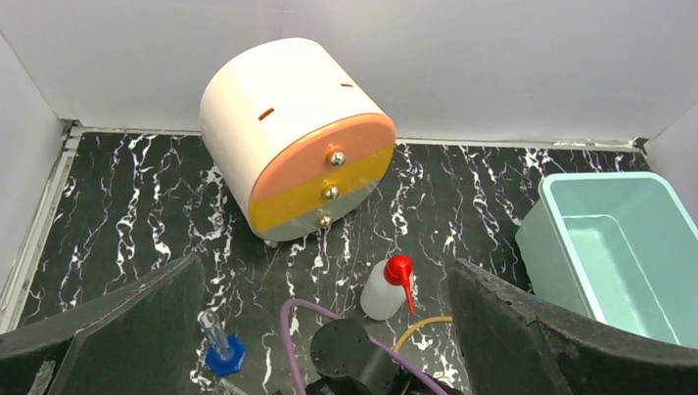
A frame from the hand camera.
What's the 3D distance the point at 427,367 to the point at 536,17, in inches? -> 21.6
Nearer to camera: the point at 427,367, or the point at 405,189? -> point at 427,367
How far does the point at 294,296 lie from the point of view of this shot, in inches? -> 24.8
What's the depth of the point at 224,96 in this frame, in inches? -> 21.2
How much distance separates the camera from the point at 110,211, in inches? -> 26.1
Can you tell how far the point at 133,186 is from the camera, in inches? -> 27.4
